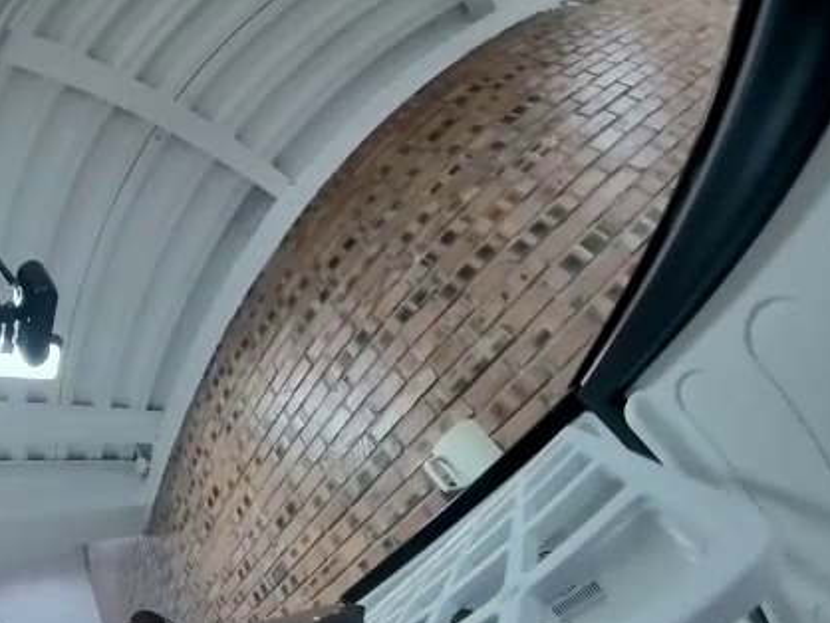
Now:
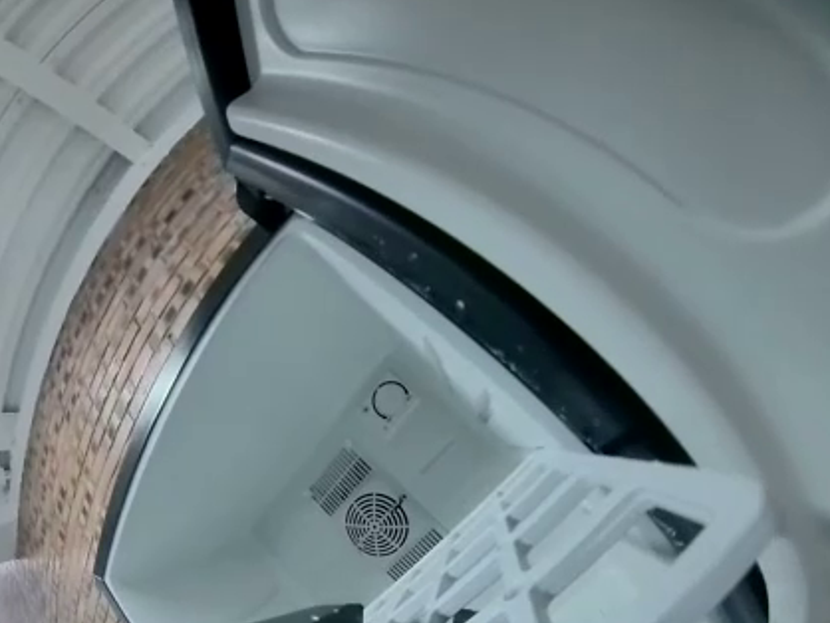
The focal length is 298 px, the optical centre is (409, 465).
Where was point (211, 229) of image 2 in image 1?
[381, 283]
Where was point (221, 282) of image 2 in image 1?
[534, 439]
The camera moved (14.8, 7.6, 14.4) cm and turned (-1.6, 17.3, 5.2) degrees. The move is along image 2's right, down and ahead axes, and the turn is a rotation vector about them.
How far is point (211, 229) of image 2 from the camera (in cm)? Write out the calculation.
Same point in image 1: (381, 283)
Lens distortion: too large to triangulate
Depth ≈ 55.6 cm
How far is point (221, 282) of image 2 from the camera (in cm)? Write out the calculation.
Same point in image 1: (534, 439)
Lens distortion: too large to triangulate
Depth ≈ 15.3 cm
